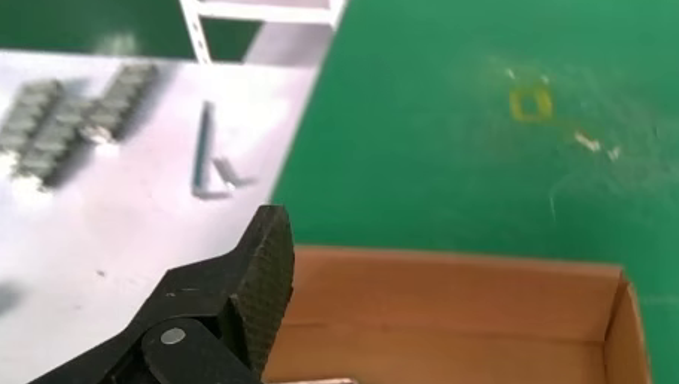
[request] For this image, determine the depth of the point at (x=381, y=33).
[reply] roughly 21.8 in
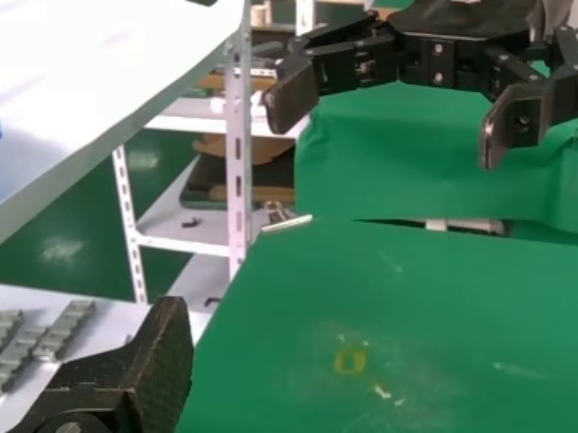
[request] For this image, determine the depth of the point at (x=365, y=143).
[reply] roughly 56.9 in
